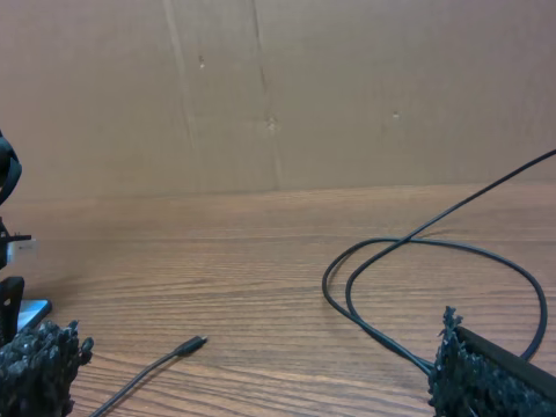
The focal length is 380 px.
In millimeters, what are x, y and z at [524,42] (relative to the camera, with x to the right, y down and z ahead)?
(316, -214, 496)

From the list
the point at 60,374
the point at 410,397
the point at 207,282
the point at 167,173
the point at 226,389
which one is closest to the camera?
the point at 60,374

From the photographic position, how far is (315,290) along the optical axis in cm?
40.6

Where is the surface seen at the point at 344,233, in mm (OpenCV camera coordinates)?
(87, 33, 504)

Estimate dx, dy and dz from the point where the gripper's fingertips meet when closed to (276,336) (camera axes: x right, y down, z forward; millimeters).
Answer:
(3, 85, 257)

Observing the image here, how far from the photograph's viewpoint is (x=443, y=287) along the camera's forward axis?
0.383 meters

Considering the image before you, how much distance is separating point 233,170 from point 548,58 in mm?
479

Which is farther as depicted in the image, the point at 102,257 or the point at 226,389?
the point at 102,257

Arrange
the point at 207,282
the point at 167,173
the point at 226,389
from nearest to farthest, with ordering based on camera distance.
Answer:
the point at 226,389
the point at 207,282
the point at 167,173

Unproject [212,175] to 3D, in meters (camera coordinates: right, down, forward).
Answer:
(-0.120, -0.060, 0.682)

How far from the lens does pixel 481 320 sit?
33.8cm

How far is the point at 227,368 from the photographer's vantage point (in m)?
0.325

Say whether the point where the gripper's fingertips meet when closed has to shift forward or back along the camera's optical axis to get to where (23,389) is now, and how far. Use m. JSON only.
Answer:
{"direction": "back", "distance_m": 0.023}

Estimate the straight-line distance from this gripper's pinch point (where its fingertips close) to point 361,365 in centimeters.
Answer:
24.7

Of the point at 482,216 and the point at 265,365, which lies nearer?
the point at 265,365

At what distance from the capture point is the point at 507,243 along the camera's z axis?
0.435 meters

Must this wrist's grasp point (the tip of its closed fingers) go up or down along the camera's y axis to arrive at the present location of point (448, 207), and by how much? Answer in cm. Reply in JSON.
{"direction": "up", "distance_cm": 3.5}

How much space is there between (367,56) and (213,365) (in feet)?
1.492

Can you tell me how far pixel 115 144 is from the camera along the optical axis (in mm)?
699

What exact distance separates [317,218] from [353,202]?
0.070 m

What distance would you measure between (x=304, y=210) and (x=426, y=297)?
0.813 ft

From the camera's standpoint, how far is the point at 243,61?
584 mm

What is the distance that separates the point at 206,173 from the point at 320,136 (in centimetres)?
21.8

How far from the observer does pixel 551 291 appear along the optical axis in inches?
14.14

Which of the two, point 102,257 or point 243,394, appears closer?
point 243,394

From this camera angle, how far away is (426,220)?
50.4 centimetres

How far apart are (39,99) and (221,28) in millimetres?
395
